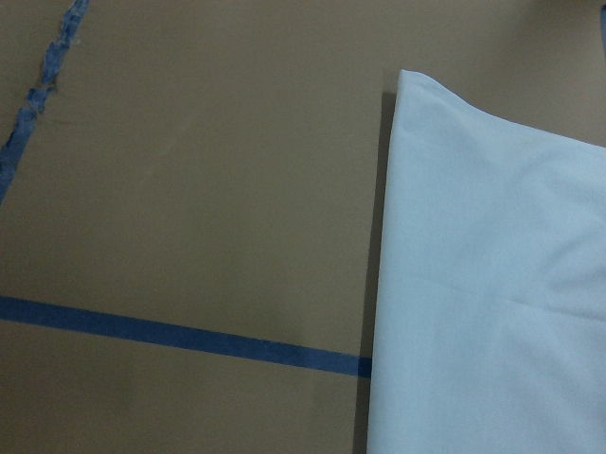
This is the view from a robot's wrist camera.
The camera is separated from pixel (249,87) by 11 inches.
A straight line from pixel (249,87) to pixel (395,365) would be 7 inches long.
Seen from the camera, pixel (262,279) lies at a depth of 9 inches.
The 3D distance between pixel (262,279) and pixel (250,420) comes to 3 inches.
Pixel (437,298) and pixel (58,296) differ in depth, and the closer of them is pixel (58,296).
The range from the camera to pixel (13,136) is 9 inches.
